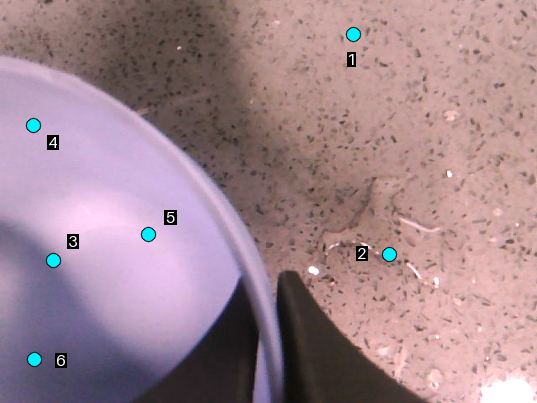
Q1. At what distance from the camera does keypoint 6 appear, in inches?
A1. Approximately 5.7 inches.

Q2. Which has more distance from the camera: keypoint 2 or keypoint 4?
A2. Keypoint 2.

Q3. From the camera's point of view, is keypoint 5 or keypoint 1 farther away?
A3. Keypoint 1.

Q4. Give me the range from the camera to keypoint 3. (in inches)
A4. Approximately 5.7 inches.

